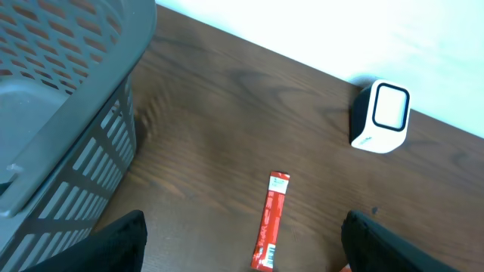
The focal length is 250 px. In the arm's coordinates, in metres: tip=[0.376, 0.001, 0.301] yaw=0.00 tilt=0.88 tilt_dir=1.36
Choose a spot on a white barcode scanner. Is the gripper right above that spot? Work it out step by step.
White barcode scanner: pixel (380, 109)
Spot straight below the gripper: (191, 234)
Offset right in the image ≈ 0.321 m
Offset up in the image ≈ 0.218 m
Image right, in the arm's axes = (cos(yaw), sin(yaw)) = (cos(0.00), sin(0.00)) = (1.000, 0.000)
Image up, in the arm's axes = (-sin(yaw), cos(yaw)) = (0.000, 1.000)
Move = offset right × image right + offset up × image up = 0.321 × (1.000, 0.000) + 0.218 × (0.000, 1.000) = (0.321, 0.218) m
Target = tip + move = (0.376, 0.001) + (0.321, 0.218) = (0.697, 0.219) m
Length of the move = √(0.321² + 0.218²) = 0.388 m
Lined up (within 0.02 m)? 0.388 ≥ 0.02, so no
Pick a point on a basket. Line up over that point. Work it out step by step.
Basket: pixel (74, 41)
Spot straight below the gripper: (191, 234)
Offset right in the image ≈ -0.144 m
Offset up in the image ≈ 0.178 m
Image right, in the arm's axes = (cos(yaw), sin(yaw)) = (cos(0.00), sin(0.00)) = (1.000, 0.000)
Image up, in the arm's axes = (-sin(yaw), cos(yaw)) = (0.000, 1.000)
Move = offset right × image right + offset up × image up = -0.144 × (1.000, 0.000) + 0.178 × (0.000, 1.000) = (-0.144, 0.178) m
Target = tip + move = (0.376, 0.001) + (-0.144, 0.178) = (0.232, 0.179) m
Length of the move = √((-0.144)² + 0.178²) = 0.229 m
Lined up to begin with (within 0.02 m)? 0.229 ≥ 0.02, so no
